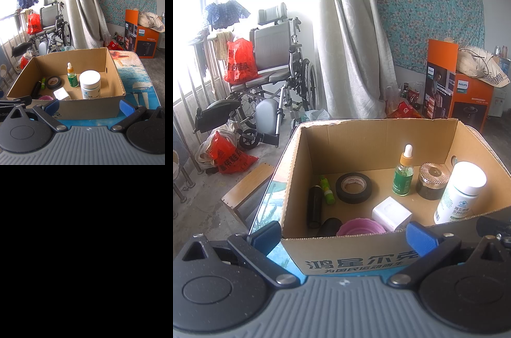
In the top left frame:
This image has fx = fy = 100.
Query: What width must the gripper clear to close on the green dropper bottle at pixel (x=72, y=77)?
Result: 3.3 centimetres
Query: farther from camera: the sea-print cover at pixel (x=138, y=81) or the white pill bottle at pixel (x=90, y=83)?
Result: The sea-print cover
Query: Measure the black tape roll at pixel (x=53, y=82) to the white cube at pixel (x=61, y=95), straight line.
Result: 10.5 centimetres
